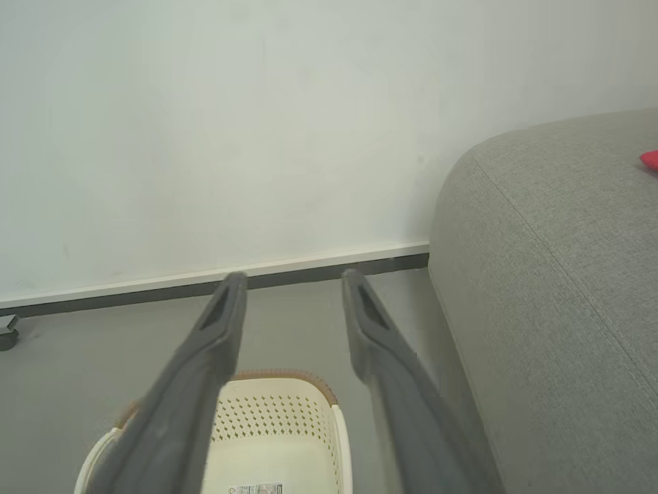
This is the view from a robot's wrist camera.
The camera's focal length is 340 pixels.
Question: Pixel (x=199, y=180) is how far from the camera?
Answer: 603 millimetres

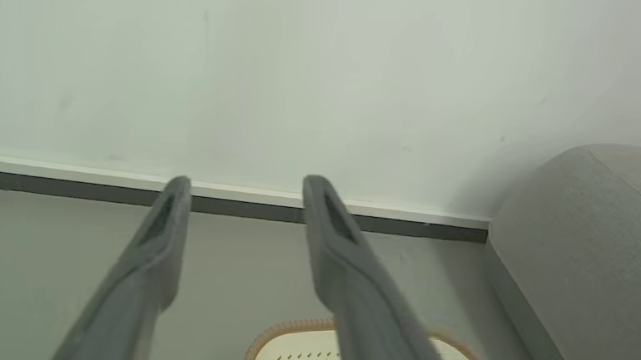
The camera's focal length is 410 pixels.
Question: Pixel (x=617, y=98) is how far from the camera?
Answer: 786 millimetres

